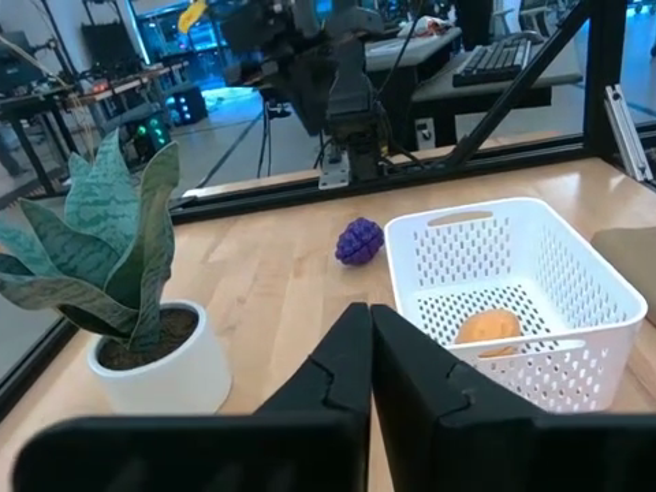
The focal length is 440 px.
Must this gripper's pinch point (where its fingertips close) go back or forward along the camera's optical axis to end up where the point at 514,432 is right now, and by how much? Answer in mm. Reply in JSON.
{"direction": "back", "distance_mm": 70}

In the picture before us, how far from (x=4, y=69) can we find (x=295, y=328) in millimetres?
4311

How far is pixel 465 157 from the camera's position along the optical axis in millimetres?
705

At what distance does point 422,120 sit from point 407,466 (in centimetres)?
107.7

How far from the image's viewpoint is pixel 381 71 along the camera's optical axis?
1045 millimetres

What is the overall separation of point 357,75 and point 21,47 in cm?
424.0

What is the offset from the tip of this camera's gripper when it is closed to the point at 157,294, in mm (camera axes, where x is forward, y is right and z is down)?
(227, -140, 17)

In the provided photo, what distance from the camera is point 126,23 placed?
441.3 centimetres

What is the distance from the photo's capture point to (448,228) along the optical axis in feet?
1.416

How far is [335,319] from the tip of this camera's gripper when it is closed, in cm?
34.8

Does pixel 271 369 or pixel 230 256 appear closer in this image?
pixel 271 369

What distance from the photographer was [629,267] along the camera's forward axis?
0.393m

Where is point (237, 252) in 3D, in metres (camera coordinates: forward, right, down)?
(0.635, -0.130, 0.009)

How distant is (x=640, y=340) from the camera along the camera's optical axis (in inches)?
13.62

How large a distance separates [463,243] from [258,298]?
236 millimetres

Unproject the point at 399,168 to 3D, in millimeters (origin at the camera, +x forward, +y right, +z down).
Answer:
(737, 119, -128)

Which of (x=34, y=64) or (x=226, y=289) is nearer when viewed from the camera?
(x=226, y=289)

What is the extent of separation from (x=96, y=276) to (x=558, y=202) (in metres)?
0.543

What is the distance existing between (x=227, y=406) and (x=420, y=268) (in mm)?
226

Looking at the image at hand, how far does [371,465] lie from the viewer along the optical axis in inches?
11.81

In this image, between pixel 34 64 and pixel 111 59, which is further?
pixel 111 59

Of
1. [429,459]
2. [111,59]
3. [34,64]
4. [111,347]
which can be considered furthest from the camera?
[111,59]

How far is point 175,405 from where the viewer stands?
343 mm

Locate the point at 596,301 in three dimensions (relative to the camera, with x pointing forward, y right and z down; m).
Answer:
(0.310, 0.191, 0.039)

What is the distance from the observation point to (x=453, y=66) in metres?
1.221

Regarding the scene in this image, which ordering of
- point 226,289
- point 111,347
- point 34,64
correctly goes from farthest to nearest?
point 34,64, point 226,289, point 111,347

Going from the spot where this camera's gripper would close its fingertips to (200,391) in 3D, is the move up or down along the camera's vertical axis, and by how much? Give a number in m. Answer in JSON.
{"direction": "down", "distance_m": 0.097}
